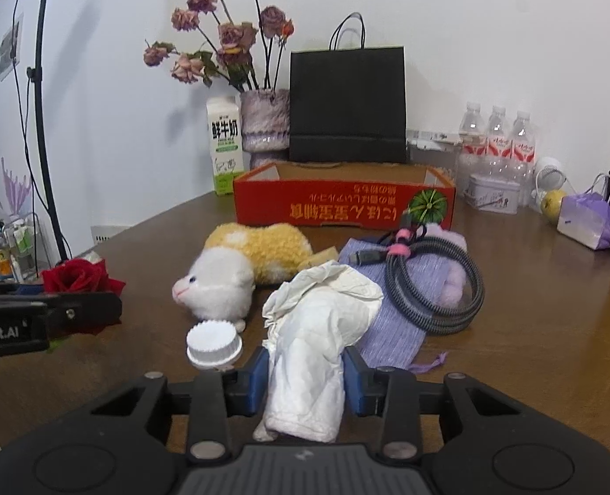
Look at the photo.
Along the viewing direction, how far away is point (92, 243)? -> 126.2 cm
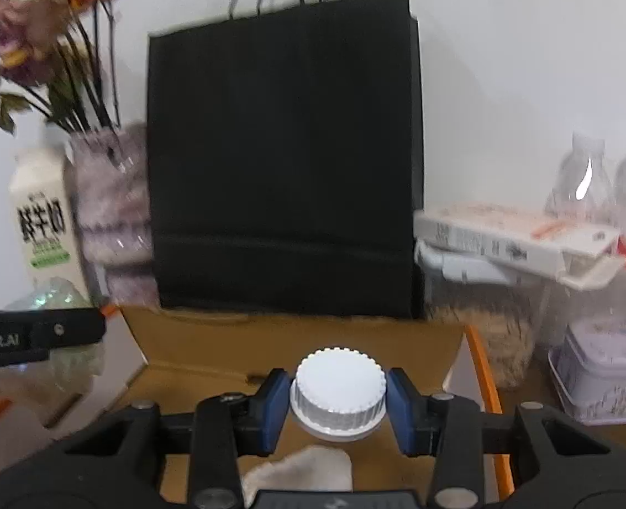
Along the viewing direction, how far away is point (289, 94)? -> 30.6 cm
